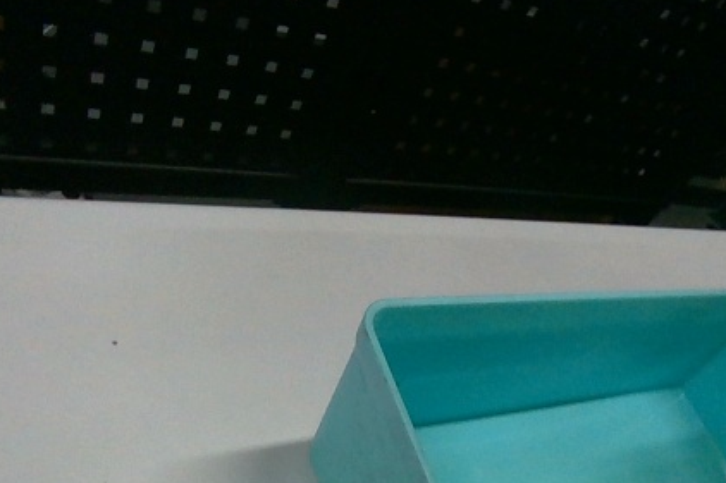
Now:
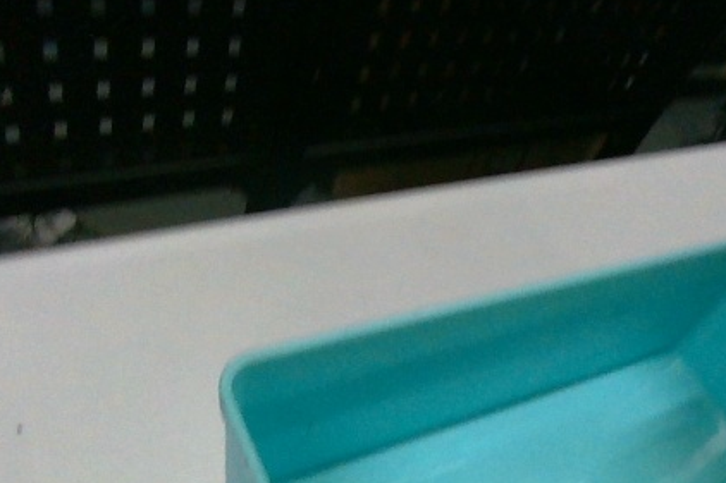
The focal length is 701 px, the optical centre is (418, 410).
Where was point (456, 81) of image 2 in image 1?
[491, 142]
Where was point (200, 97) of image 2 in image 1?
[268, 115]
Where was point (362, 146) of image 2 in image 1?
[398, 186]
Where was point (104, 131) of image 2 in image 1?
[176, 130]
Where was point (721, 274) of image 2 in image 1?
out of view
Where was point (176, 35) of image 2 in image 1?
[262, 57]
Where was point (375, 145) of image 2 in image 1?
[410, 186]
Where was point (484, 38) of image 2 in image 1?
[522, 109]
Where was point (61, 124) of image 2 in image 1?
[141, 117]
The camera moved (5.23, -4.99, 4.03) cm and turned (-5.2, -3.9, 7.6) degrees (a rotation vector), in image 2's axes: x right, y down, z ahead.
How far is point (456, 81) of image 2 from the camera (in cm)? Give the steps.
In image 1: (491, 142)
Lens distortion: small
Without the rotation = (491, 142) rotated by (5.2, 3.9, -7.6) degrees = (501, 53)
Parallax in x = 501 - 456 = 45 px
Pixels from centre = 501 - 418 = 83 px
Depth = (focal length × move right - pixels from centre × move ahead) / parallax = (701 × 5.23 - 83 × 4.03) / 45 = (3666.23 - 334.49) / 45 = 3331.74 / 45 = 74.0 cm
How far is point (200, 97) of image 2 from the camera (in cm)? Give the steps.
In image 1: (268, 115)
Lens distortion: small
Without the rotation = (268, 115) rotated by (5.2, 3.9, -7.6) degrees = (269, 62)
Parallax in x = 269 - 200 = 69 px
Pixels from centre = 269 - 418 = -149 px
Depth = (focal length × move right - pixels from centre × move ahead) / parallax = (701 × 5.23 - (-149) × 4.03) / 69 = (3666.23 - (-600.47)) / 69 = 4266.7 / 69 = 61.8 cm
